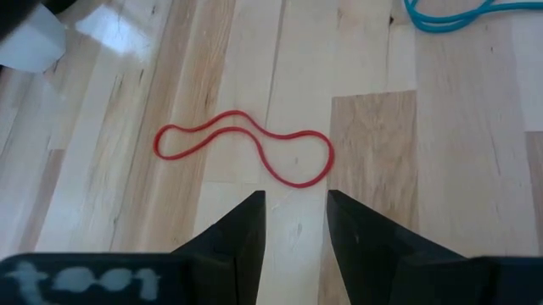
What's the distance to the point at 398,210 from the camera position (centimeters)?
13.7 cm
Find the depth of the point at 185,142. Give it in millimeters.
210 mm
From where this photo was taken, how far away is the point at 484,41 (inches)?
5.6 in
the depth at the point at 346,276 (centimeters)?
8.7 cm
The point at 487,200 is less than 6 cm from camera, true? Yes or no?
no
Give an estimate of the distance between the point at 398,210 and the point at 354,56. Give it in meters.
0.097 m
